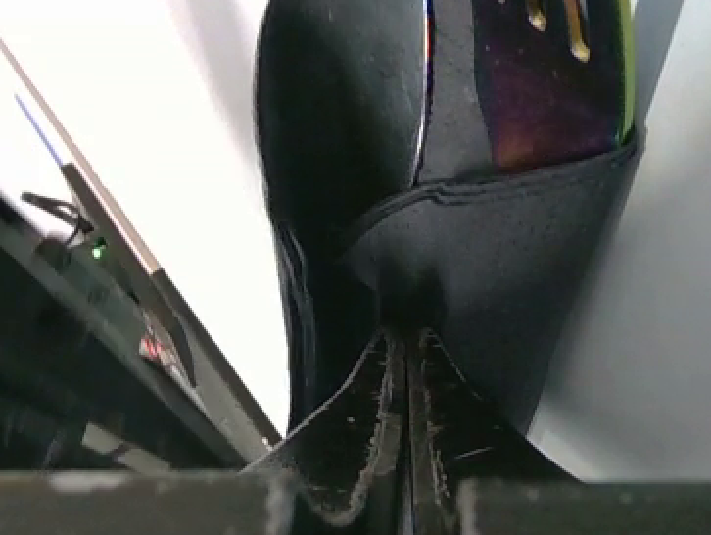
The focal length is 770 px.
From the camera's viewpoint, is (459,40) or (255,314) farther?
(255,314)

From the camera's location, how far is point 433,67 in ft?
0.32

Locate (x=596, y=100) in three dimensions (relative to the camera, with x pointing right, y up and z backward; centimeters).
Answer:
(2.6, 1.8, -8.0)

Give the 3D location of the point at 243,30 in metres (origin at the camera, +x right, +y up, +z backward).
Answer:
(-0.024, 0.051, -0.167)

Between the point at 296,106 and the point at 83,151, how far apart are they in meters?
0.43

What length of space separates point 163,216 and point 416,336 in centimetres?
26.8

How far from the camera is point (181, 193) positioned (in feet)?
1.02

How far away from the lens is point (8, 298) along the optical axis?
15.0 centimetres

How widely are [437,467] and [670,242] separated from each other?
3.7 centimetres

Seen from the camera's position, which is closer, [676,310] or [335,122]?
[676,310]

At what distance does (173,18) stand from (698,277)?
16.6 centimetres

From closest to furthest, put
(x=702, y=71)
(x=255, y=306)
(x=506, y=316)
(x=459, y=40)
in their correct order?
(x=702, y=71) → (x=459, y=40) → (x=506, y=316) → (x=255, y=306)

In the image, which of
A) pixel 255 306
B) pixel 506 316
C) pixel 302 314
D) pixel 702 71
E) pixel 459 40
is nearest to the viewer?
pixel 702 71

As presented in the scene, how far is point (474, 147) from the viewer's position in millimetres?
98

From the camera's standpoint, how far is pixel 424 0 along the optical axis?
0.300 ft

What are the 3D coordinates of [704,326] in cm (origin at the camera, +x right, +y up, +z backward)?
(4.1, -0.7, -8.7)

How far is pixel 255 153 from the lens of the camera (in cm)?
20.2

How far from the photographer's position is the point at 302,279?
0.509 feet

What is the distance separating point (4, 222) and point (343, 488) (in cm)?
10.7

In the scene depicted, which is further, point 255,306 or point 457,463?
point 255,306

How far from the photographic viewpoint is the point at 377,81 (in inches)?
4.61

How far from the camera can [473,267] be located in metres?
0.11

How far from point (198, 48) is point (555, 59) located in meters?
0.14
